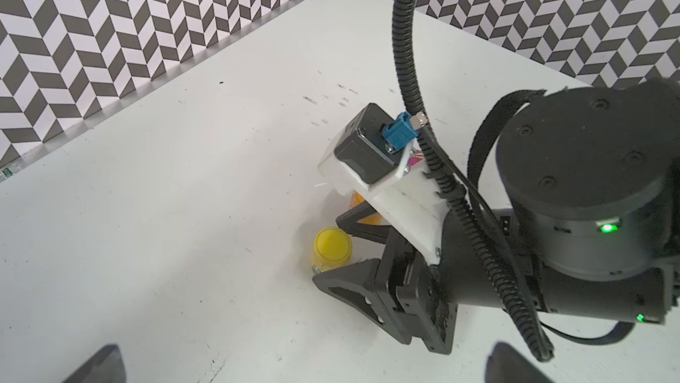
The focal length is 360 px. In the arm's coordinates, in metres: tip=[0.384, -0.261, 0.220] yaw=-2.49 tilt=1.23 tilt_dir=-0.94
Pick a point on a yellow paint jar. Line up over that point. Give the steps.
Yellow paint jar: pixel (329, 263)
Going straight down, the gripper lands: below the image
Error right in the image ≈ 0.043 m
Error up in the image ≈ 0.122 m
Image right, in the arm's axes = (cos(yaw), sin(yaw)) = (cos(-2.49), sin(-2.49)) = (-0.795, -0.606)
Image up, in the arm's axes = (-sin(yaw), cos(yaw)) = (0.606, -0.795)
Move = error right × image right + error up × image up = 0.043 × (-0.795, -0.606) + 0.122 × (0.606, -0.795) = (0.040, -0.123) m
New position = tip + move = (0.384, -0.261) + (0.040, -0.123) = (0.424, -0.384) m
Distance to move = √(0.040² + (-0.123)²) = 0.129 m
Lined up already (within 0.02 m)? 0.129 ≥ 0.02, so no
